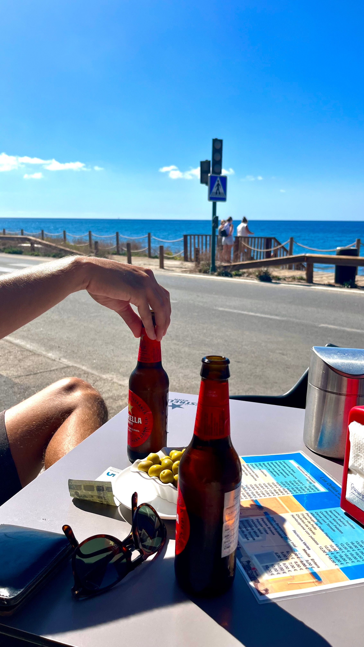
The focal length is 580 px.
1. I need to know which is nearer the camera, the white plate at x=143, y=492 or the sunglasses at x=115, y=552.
sunglasses
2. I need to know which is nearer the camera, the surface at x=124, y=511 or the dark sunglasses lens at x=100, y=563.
dark sunglasses lens at x=100, y=563
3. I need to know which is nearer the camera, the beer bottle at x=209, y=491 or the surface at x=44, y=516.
beer bottle at x=209, y=491
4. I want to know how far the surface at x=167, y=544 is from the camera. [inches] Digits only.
23.8
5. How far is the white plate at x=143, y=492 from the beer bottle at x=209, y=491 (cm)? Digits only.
15.5
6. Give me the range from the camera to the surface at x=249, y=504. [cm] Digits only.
67.5
